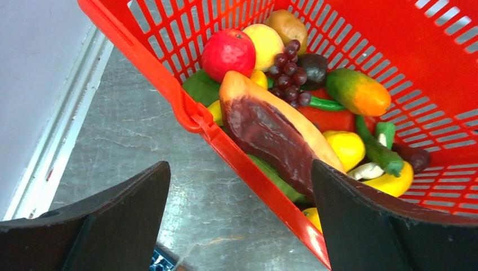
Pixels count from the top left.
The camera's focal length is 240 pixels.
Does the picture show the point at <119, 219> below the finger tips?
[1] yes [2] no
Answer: 1
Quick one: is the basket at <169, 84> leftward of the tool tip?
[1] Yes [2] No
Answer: 1
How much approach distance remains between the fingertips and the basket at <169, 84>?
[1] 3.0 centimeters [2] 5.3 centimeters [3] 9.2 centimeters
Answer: 2
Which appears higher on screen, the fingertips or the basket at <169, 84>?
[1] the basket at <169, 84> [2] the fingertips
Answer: 1
